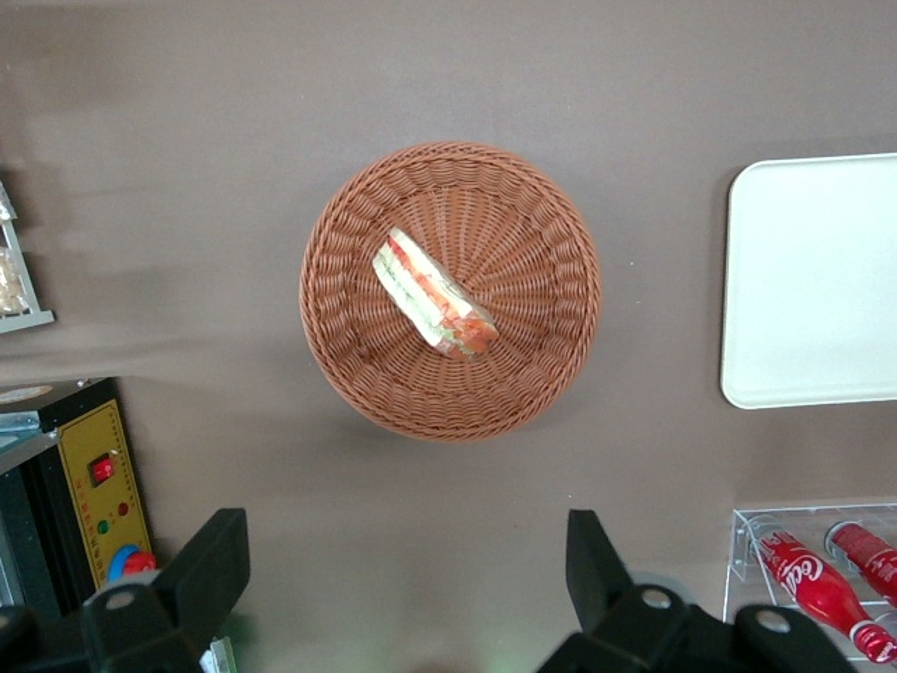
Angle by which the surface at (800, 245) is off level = 1°
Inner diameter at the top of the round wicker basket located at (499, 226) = 10.8 inches
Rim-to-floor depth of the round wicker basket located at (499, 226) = 1.7 inches
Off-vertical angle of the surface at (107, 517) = 1°
